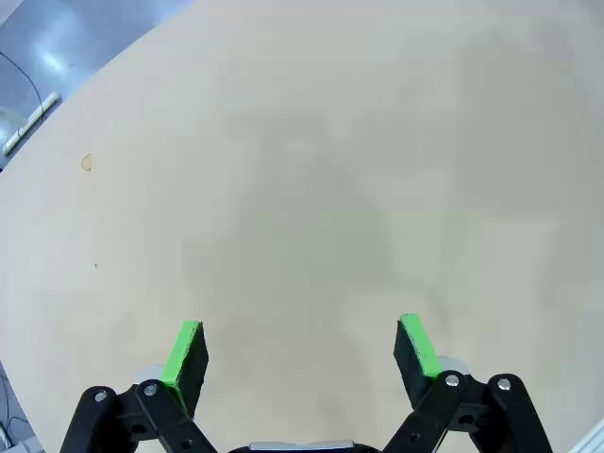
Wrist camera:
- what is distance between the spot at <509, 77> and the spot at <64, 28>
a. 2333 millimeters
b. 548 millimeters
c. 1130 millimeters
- a
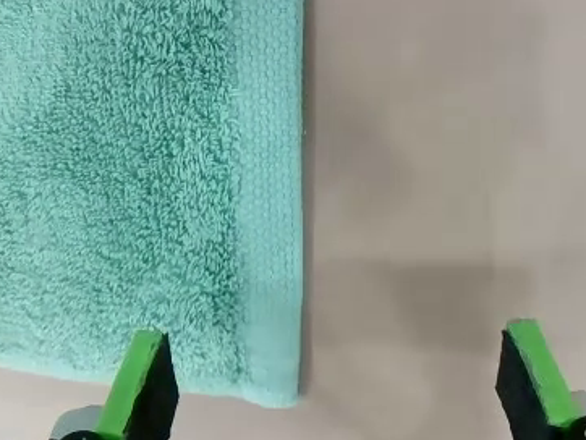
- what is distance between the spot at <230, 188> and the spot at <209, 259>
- 22 millimeters.
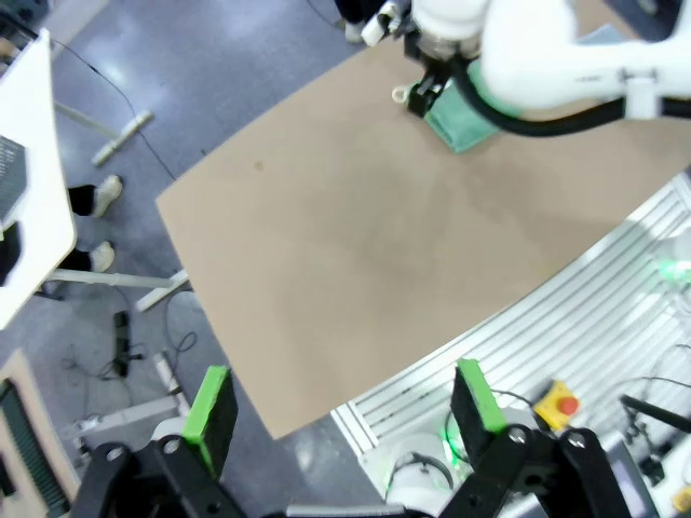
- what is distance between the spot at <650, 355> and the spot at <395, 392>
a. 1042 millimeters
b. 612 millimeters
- b
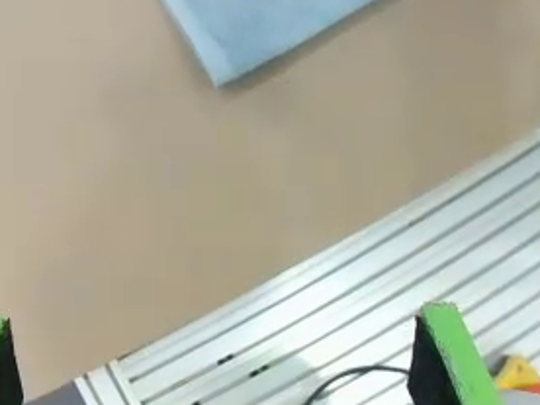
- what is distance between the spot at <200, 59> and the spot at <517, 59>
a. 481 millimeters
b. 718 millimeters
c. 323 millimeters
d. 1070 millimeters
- c
